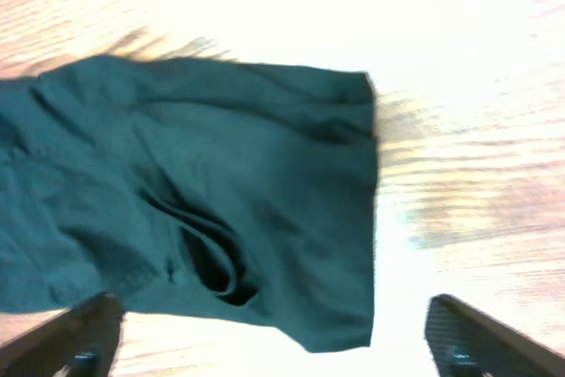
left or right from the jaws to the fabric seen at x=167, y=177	left
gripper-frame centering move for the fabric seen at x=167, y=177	9 cm left, 4 cm down
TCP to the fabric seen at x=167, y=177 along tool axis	18 cm
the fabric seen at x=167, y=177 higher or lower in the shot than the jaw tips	higher
